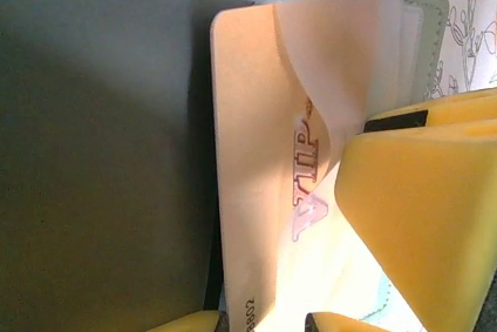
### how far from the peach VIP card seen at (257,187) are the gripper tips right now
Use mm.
31 mm.

